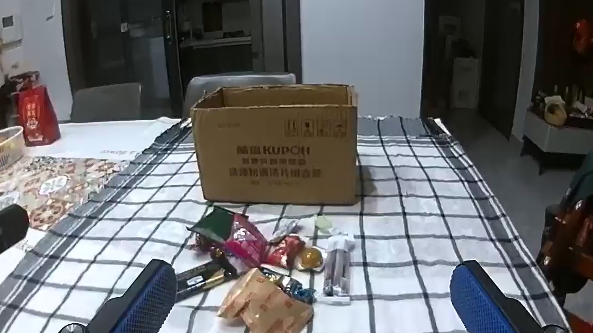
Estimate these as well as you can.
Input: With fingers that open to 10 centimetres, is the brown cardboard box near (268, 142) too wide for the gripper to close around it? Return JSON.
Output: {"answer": true}
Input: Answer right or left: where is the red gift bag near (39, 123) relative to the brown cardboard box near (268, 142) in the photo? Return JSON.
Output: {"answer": "left"}
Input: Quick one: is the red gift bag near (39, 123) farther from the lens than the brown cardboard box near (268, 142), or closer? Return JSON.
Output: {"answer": "farther"}
